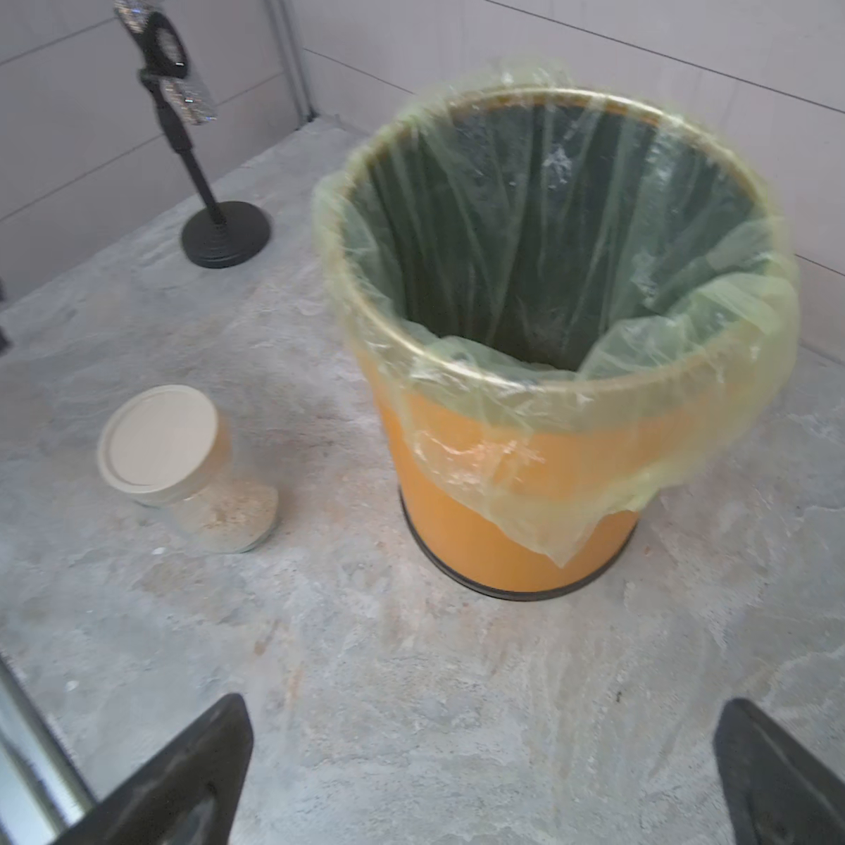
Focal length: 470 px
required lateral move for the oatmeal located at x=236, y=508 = left
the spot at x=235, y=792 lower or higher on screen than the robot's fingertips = lower
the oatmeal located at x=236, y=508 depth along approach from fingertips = 251 millimeters
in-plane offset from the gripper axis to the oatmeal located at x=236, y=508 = 200 millimeters to the left; 123 millimeters down
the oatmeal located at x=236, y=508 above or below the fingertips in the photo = above
